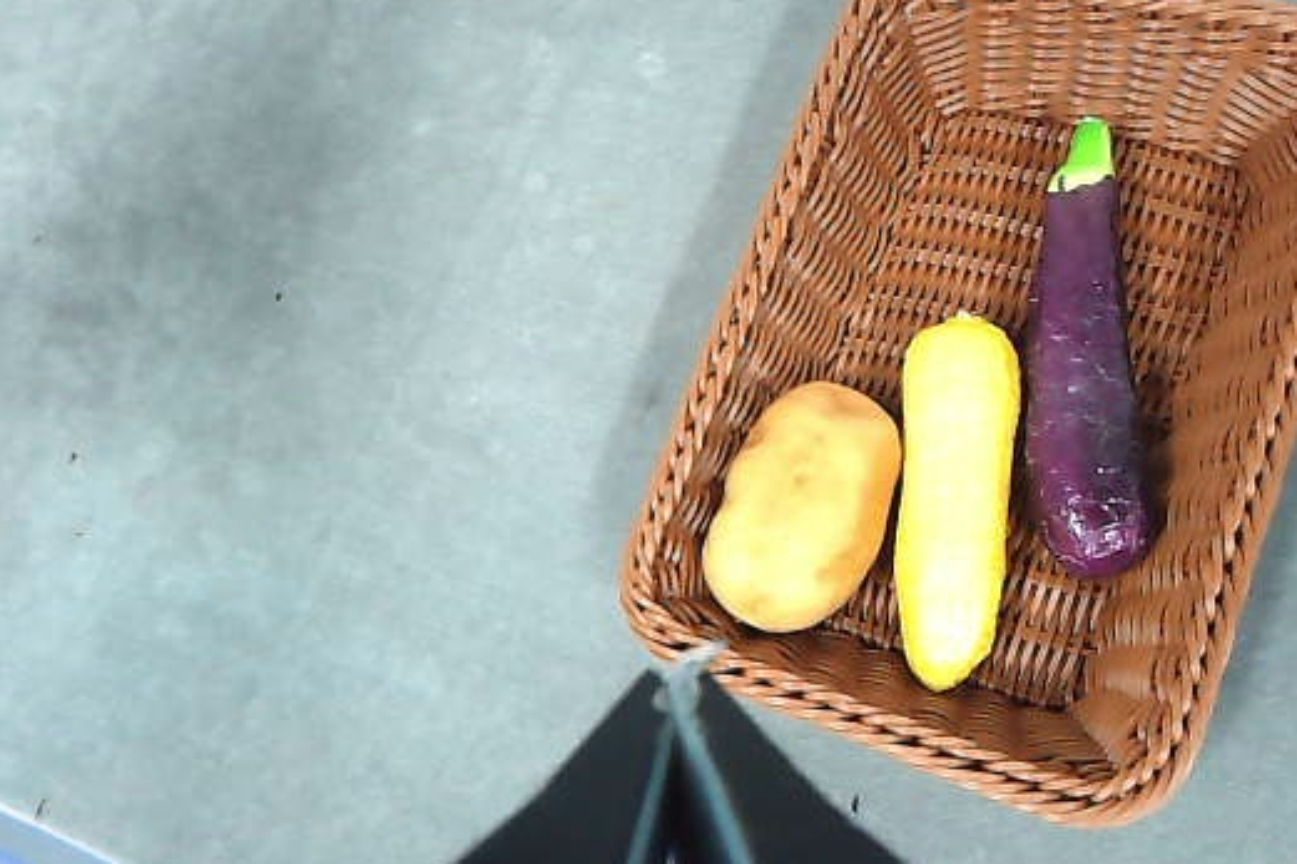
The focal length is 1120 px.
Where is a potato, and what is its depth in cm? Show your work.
Pixel: (810, 481)
Edge pixels: (766, 627), (843, 386)
Apparent size = √((843 − 766)² + (627 − 386)²) = 253 px
Physical size ≈ 9.1 cm
Distance = focal length × physical size ÷ apparent size = 1120 × 9.1 ÷ 253 = 40.3 cm
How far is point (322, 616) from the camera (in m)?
0.483
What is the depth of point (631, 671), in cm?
45.1
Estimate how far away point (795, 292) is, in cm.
42.5
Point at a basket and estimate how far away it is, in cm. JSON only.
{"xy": [1248, 108], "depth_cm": 42.0}
